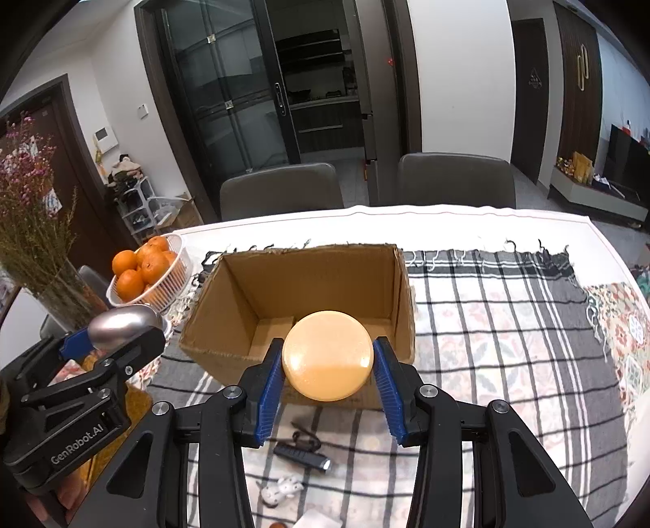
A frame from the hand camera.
So how far away from us is the round orange-yellow lid in this picture, in mm? Format: JSON -> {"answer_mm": 101}
Which is nearest the camera out of the box and the black flashlight? Format: JSON -> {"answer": "black flashlight"}
how wide is the round orange-yellow lid, more than 20 millimetres? Format: JSON -> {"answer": true}
Can you tell me whether the small white figurine keychain or the plaid cloth is closer to the camera? Format: JSON -> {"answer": "small white figurine keychain"}
